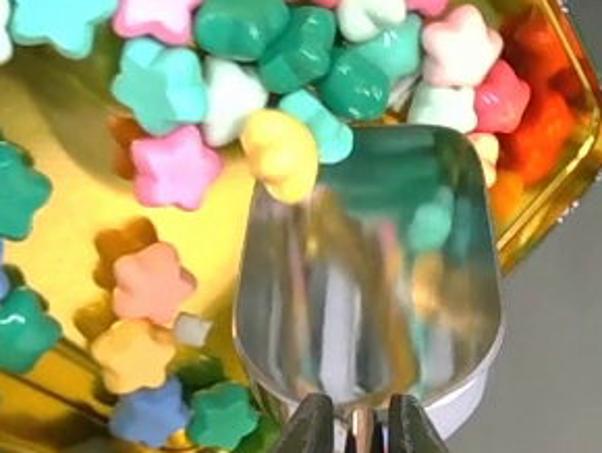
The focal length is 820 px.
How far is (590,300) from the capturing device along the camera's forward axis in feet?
1.131

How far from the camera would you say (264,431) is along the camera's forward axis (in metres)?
0.274

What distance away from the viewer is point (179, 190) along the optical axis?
22.4cm

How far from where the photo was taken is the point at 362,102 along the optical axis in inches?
8.92

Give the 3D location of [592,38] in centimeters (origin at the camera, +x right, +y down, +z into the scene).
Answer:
(10.1, -6.5, 28.1)

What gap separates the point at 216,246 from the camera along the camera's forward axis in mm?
246

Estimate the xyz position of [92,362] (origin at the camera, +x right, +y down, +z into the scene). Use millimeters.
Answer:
(-61, 40, 243)

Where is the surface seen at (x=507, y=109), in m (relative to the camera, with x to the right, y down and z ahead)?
(0.065, -0.036, 0.253)

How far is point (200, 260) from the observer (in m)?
0.245

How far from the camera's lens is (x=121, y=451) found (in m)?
0.256

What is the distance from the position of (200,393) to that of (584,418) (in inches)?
8.45

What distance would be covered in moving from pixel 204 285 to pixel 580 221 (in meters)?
0.158

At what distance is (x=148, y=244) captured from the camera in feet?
0.772

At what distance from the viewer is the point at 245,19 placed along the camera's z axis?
0.212 metres

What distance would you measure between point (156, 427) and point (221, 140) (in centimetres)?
9.7
